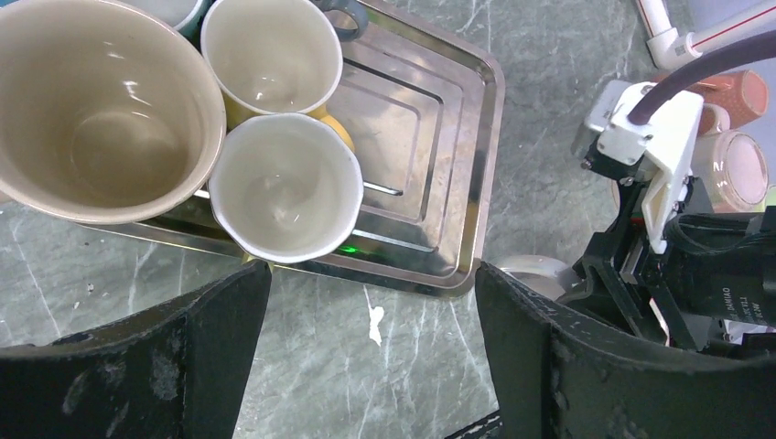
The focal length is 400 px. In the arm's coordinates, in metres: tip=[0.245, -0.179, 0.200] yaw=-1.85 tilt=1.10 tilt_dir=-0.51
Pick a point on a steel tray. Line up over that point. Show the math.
Steel tray: pixel (415, 104)
Going straight down, the gripper lands at: (285, 276)
Gap right in the picture ≈ 0.115 m
Gap up in the picture ≈ 0.166 m
Picture right, in the arm's axes = (cos(yaw), sin(yaw)) = (cos(-1.85), sin(-1.85)) = (-0.276, -0.961)
Picture up, in the arm's axes = (-sin(yaw), cos(yaw)) = (0.961, -0.276)
Move = gap right × picture right + gap up × picture up = 0.115 × (-0.276, -0.961) + 0.166 × (0.961, -0.276) = (0.128, -0.156) m
New position = tip + move = (0.245, -0.179) + (0.128, -0.156) = (0.373, -0.335) m
Length of the move = √(0.128² + (-0.156)²) = 0.202 m
Already lined up (within 0.02 m)? 0.202 ≥ 0.02, so no
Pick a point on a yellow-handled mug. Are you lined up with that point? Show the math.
Yellow-handled mug: pixel (270, 43)
Going straight down, the gripper lands at: (285, 276)
Gap right in the picture ≈ -0.029 m
Gap up in the picture ≈ 0.157 m
Picture right, in the arm's axes = (cos(yaw), sin(yaw)) = (cos(-1.85), sin(-1.85)) = (-0.276, -0.961)
Picture up, in the arm's axes = (-sin(yaw), cos(yaw)) = (0.961, -0.276)
Move = gap right × picture right + gap up × picture up = -0.029 × (-0.276, -0.961) + 0.157 × (0.961, -0.276) = (0.159, -0.015) m
New position = tip + move = (0.245, -0.179) + (0.159, -0.015) = (0.404, -0.194) m
Length of the move = √(0.159² + (-0.015)²) = 0.160 m
Lined up (within 0.02 m)? 0.160 ≥ 0.02, so no
